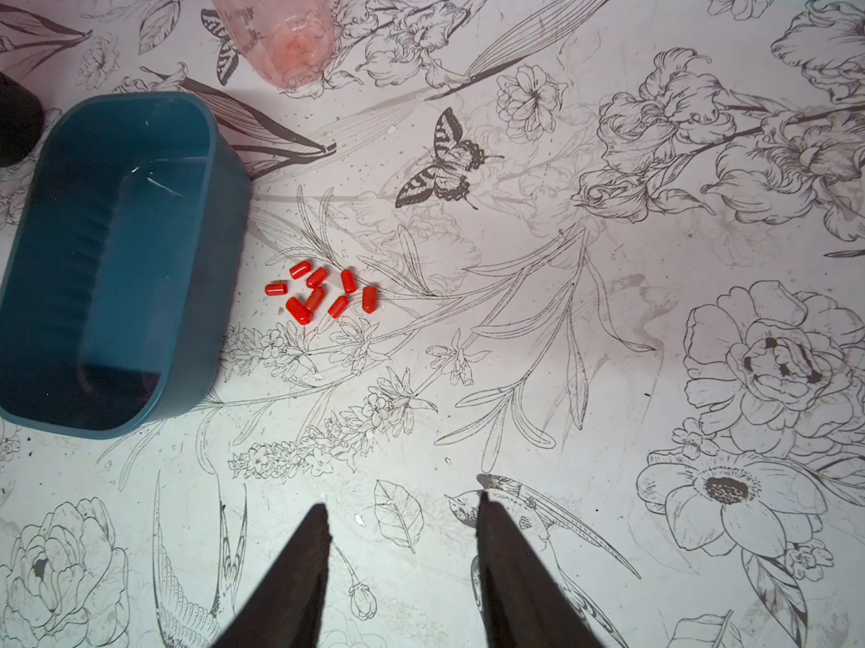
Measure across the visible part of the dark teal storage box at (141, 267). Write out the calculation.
Physical size ≈ 17.6 cm
Opposite edges: (15, 240), (234, 288)
Size in pixels = √((234 - 15)² + (288 - 240)²) = 224 px
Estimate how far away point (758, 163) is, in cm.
25.6
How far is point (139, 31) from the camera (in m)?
0.400
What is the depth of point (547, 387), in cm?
25.7
